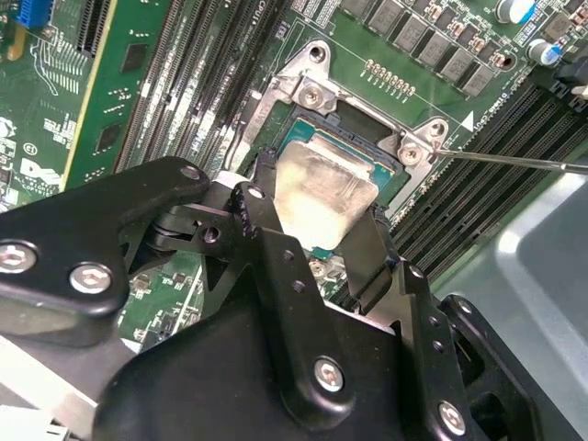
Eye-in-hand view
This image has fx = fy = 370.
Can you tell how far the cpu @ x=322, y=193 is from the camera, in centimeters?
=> Depth: 14.5 cm.
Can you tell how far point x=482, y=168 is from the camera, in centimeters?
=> Depth: 15.2 cm.
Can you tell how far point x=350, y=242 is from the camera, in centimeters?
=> Depth: 15.2 cm.
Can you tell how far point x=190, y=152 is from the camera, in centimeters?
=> Depth: 14.7 cm.
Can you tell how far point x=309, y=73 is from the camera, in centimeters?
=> Depth: 12.9 cm.
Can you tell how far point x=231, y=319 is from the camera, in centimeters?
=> Depth: 7.1 cm.
